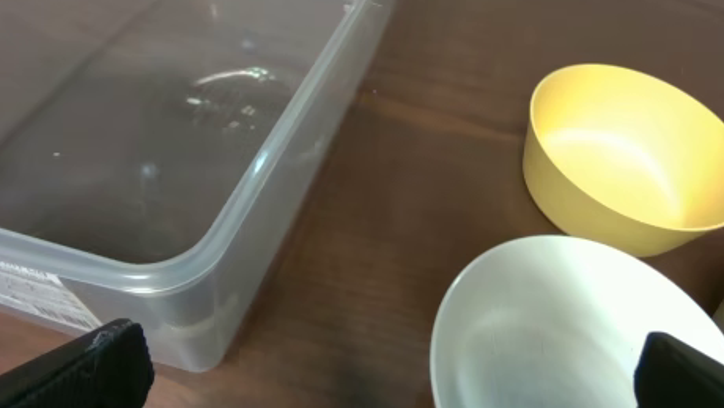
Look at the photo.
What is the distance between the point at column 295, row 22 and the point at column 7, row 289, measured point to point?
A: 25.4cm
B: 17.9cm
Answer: A
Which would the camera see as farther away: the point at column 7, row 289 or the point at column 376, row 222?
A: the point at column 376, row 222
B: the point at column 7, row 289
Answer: A
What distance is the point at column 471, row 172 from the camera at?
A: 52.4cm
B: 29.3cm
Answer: B
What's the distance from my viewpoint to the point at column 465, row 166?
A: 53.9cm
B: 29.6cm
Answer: B
